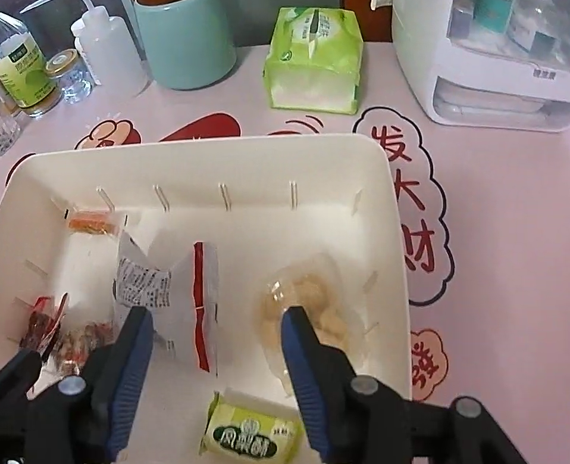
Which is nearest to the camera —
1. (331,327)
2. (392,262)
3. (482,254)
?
(392,262)

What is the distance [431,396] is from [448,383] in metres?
0.018

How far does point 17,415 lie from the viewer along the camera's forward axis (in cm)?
5.9

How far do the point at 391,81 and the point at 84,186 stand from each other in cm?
36.9

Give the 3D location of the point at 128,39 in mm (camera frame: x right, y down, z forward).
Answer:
(-182, -237, 368)

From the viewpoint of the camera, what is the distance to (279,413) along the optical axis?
23.8cm

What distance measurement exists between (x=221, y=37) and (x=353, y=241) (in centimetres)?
28.0

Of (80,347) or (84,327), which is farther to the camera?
(84,327)

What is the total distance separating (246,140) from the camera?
25.7 centimetres

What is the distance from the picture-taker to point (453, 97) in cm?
34.1

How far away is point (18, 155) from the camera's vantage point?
1.284ft

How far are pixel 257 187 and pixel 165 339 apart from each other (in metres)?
0.145

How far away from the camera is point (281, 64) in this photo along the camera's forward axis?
13.55 inches

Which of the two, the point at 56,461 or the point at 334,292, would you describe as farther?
the point at 334,292

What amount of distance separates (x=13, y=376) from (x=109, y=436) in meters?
0.091

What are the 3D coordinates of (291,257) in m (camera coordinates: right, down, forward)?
(0.006, 0.021, 0.306)

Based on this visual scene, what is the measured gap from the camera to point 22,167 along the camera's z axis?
26.3 cm

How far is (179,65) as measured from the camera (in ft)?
1.265

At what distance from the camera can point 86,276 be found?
30.2 cm

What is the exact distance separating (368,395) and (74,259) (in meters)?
0.323

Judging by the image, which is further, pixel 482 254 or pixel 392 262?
pixel 482 254

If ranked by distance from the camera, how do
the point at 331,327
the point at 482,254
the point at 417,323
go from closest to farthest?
the point at 331,327
the point at 417,323
the point at 482,254

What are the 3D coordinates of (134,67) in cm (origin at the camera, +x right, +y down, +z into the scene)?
(-18.5, -21.1, 40.0)
